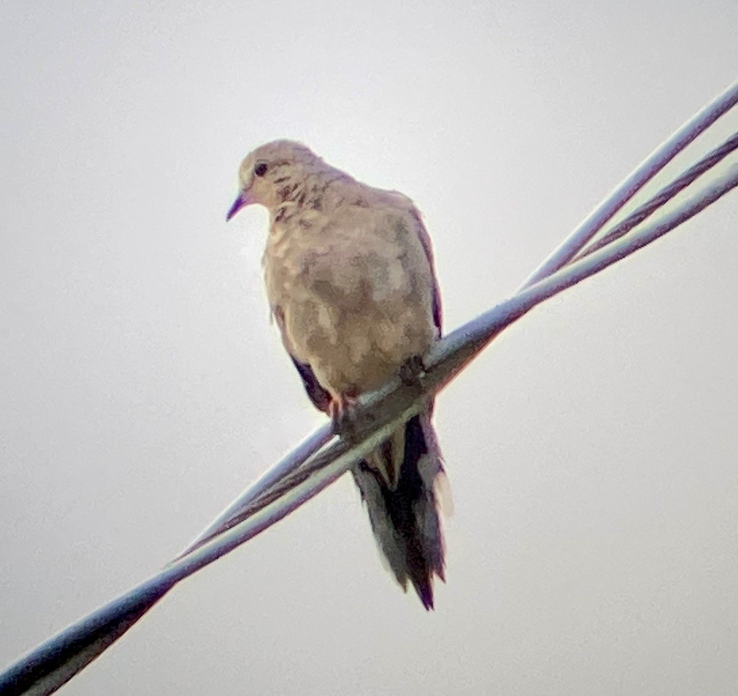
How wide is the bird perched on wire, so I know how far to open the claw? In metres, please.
0.086 m
